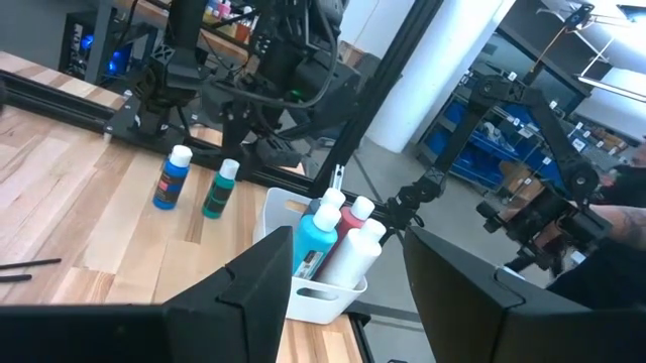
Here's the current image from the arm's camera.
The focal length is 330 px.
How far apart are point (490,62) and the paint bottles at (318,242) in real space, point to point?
5.21 m
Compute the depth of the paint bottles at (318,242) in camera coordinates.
0.38 m
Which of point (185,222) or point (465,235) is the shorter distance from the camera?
Point (185,222)
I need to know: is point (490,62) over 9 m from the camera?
No
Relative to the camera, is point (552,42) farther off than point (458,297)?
Yes
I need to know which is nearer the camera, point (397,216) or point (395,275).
Point (397,216)
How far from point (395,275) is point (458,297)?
2.22 m
